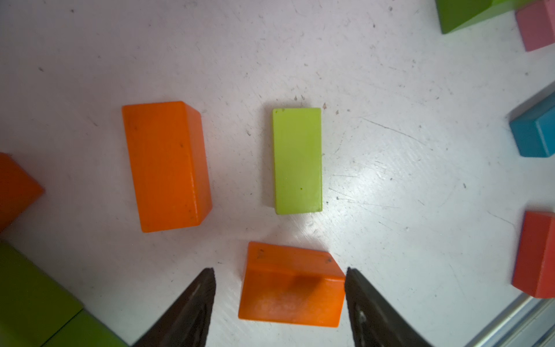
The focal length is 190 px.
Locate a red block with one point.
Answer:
[537, 256]

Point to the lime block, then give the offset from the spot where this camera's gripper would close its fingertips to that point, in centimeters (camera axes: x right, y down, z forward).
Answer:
(297, 160), offset (1.2, -5.6, 2.2)

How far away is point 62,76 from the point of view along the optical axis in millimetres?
113

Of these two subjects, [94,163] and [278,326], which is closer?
[94,163]

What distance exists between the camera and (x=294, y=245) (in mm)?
138

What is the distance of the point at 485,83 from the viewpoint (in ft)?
0.466

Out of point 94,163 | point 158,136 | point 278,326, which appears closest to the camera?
point 158,136

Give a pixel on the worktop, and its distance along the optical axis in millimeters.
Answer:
(360,179), 139 millimeters

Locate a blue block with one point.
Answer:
[536, 132]

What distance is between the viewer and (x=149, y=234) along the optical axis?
12.6cm

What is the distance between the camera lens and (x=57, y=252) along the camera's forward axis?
0.397 ft

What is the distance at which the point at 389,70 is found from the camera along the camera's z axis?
13.4 cm

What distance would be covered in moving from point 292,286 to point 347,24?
157 millimetres

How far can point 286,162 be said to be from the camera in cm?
11.7

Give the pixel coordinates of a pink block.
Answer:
[537,27]

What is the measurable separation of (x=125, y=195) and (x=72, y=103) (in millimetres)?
58

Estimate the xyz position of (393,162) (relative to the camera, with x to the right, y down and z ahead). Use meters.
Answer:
(0.084, -0.006, 0.140)

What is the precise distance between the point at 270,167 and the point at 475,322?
0.210 meters

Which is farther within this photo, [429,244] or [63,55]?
[429,244]

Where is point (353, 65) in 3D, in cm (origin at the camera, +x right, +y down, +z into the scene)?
(5.1, -6.6, 13.1)

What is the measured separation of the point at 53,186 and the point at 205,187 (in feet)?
0.305

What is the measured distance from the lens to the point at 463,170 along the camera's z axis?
147 mm
